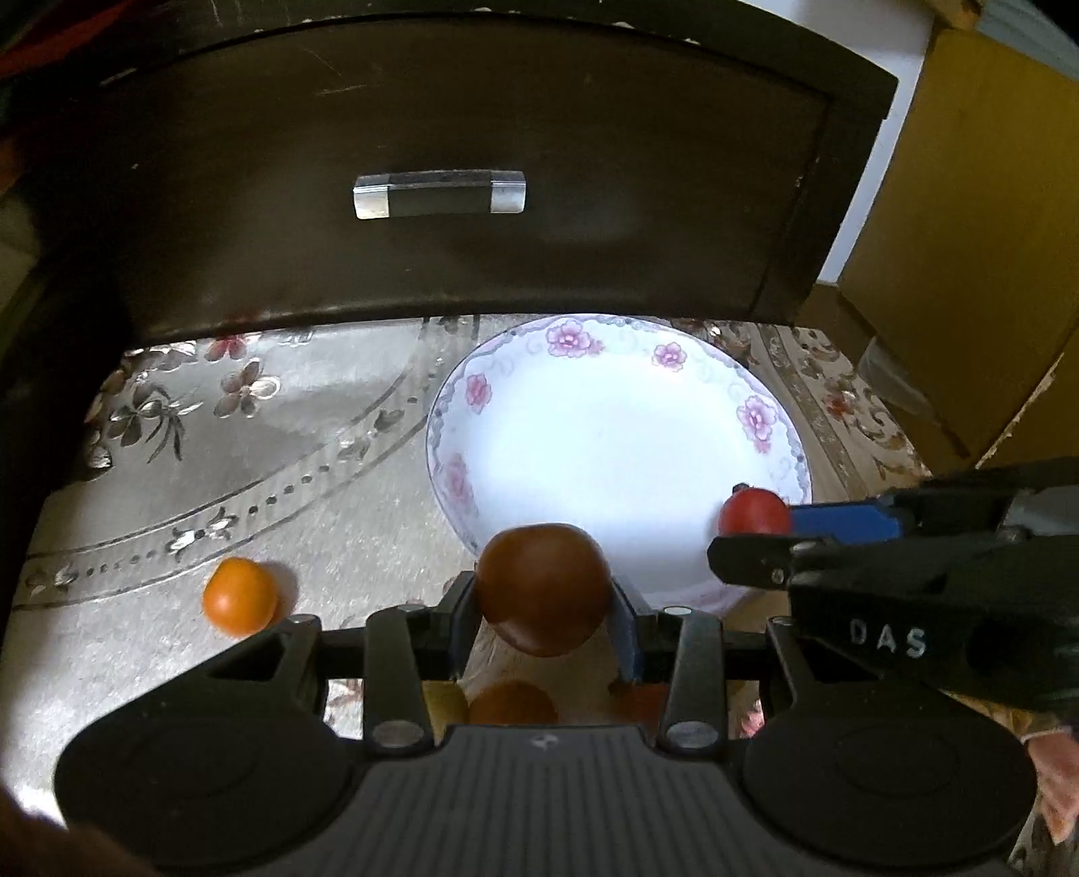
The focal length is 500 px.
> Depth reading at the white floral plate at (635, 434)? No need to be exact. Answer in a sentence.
It's 260 mm away.
